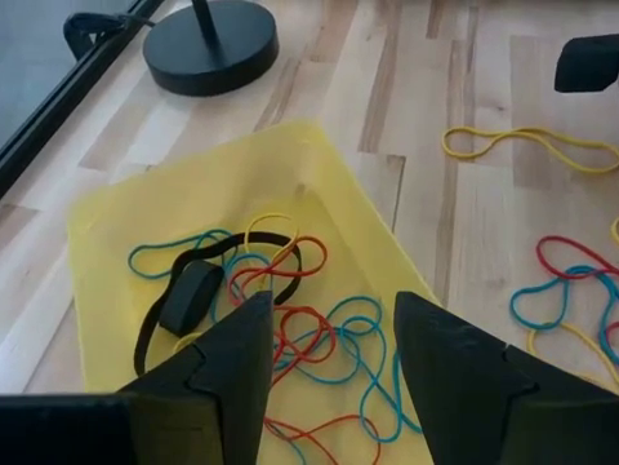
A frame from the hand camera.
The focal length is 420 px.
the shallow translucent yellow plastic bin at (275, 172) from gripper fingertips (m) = 0.240
